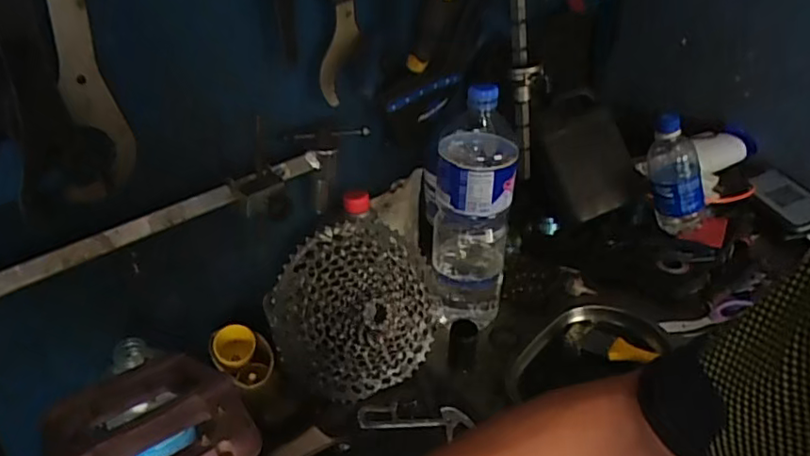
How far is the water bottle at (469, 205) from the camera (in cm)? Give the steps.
Edge pixels: (487, 84), (454, 321)
Actual size ≈ 28.9 cm
Apparent size = √((487 - 454)² + (321 - 84)²) = 239 px
Focal length ≈ 600 px
Depth = focal length × actual size / apparent size = 600 × 28.9 / 239 = 72.6 cm
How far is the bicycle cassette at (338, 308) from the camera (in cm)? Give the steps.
Edge pixels: (323, 227), (378, 391)
Actual size ≈ 19.1 cm
Apparent size = √((378 - 323)² + (391 - 227)²) = 173 px
Depth = focal length × actual size / apparent size = 600 × 19.1 / 173 = 66.2 cm
